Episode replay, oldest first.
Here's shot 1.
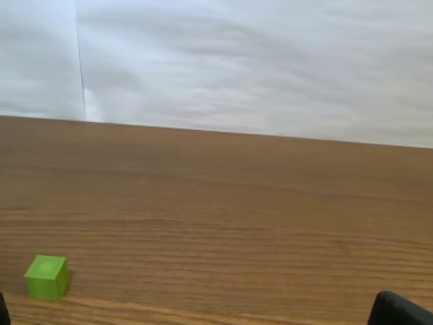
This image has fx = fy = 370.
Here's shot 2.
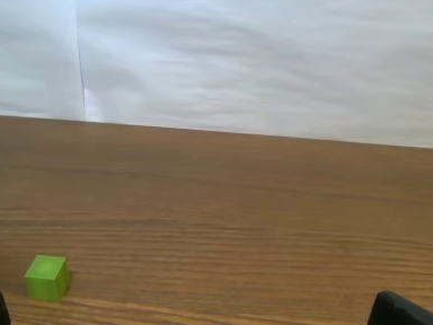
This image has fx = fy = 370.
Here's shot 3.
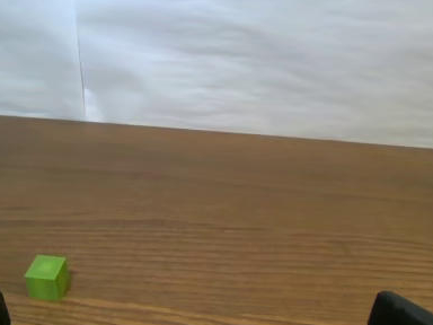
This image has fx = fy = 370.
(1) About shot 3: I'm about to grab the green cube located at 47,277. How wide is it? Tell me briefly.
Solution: The width across the green cube located at 47,277 works out to 3.5 cm.
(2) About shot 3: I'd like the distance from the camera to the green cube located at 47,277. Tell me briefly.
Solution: The green cube located at 47,277 has a depth from the camera of 30.1 cm.
